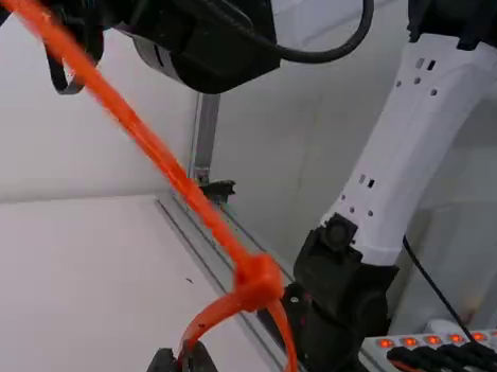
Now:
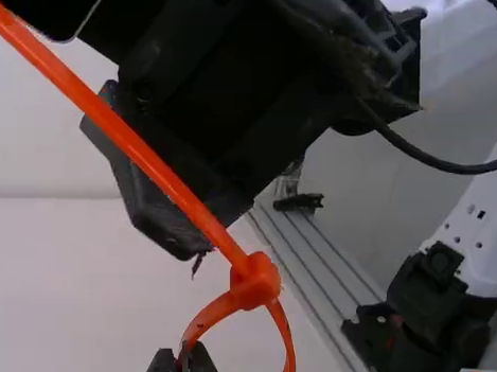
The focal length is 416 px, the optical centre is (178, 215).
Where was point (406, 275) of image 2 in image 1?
[308, 249]
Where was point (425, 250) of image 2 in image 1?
[324, 223]
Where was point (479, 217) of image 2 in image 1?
[369, 186]
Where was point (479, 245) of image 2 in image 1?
[370, 213]
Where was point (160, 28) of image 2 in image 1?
moved
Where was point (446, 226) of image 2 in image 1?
[342, 198]
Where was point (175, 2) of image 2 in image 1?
moved
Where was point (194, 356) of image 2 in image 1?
on the gripper
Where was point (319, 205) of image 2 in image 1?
[231, 191]
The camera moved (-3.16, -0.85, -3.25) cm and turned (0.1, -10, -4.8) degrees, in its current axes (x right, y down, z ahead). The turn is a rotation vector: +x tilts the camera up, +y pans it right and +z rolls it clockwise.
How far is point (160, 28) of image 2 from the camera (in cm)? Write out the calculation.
Same point in image 1: it moved, so can't triangulate
Estimated depth ≈ 13.3 cm
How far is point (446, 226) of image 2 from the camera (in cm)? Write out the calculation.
Same point in image 1: (342, 198)
Lens distortion: small
Corrected for the turn = (342, 198) rotated by (-0.1, 10, 4.8) degrees = (434, 215)
Disparity in x = 434 - 446 = -12 px
Pixels from centre = 434 - 178 = 256 px
Depth = (focal length * move right - pixels from centre * move ahead) / disparity = (416 * (-3.16) - 256 * (-3.25)) / (-12) = (-1314.56 - (-832)) / (-12) = -482.56 / (-12) = 40.2 cm
